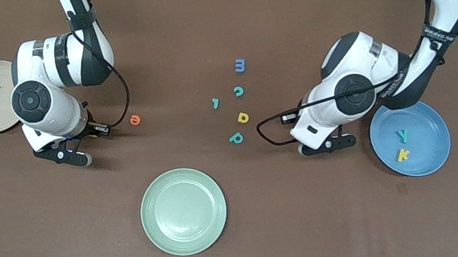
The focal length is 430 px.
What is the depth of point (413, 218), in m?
1.026
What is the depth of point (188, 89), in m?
1.137
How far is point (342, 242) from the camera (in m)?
1.006
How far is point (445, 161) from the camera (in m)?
1.051
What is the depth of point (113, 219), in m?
1.025
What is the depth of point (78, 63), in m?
0.772
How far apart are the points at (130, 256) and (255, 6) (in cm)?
74.2
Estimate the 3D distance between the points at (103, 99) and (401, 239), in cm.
80.3
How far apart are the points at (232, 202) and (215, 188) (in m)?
0.053
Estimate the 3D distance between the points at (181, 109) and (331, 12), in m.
0.504
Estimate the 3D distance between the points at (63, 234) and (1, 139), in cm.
29.1
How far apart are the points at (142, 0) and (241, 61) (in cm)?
33.2
